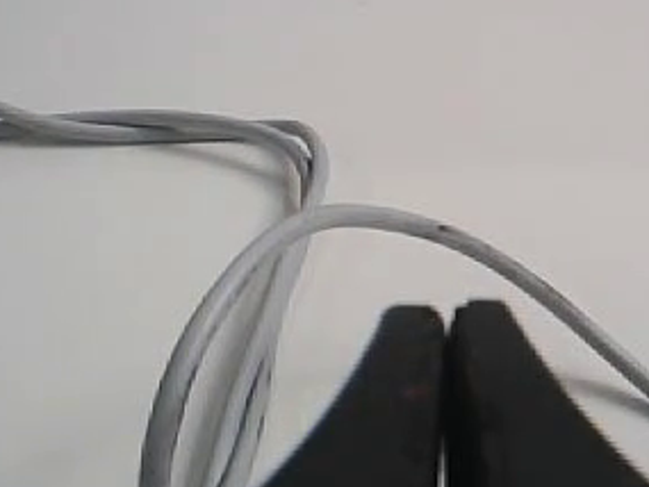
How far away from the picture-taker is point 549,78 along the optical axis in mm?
561

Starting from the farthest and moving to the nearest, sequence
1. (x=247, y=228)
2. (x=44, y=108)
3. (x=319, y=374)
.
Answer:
1. (x=44, y=108)
2. (x=247, y=228)
3. (x=319, y=374)

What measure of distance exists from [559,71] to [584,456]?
0.51 metres

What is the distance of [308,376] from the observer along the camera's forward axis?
1.274ft

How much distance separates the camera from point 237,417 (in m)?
0.38

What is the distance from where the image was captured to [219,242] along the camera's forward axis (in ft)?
1.45

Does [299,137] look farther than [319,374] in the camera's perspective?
Yes

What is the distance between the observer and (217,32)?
590 mm

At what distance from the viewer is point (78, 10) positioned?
1.985ft

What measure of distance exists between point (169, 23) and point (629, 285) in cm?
29.4

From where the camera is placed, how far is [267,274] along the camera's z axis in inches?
16.86

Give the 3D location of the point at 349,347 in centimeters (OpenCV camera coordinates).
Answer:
(0.9, 3.6, 39.9)

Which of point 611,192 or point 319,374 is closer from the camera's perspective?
point 319,374

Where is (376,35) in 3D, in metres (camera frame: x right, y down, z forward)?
(0.027, -0.111, 0.593)

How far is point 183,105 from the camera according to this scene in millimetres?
531

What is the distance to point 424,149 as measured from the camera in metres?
0.50

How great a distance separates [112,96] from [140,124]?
0.128 ft

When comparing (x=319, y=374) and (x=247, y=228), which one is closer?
(x=319, y=374)

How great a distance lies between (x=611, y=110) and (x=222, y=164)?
194 millimetres

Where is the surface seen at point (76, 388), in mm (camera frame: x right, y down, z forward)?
(-79, 46, 382)

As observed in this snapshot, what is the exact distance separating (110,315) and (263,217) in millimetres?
76

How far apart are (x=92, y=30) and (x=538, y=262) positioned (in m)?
0.28

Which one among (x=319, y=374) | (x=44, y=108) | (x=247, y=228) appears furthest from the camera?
(x=44, y=108)
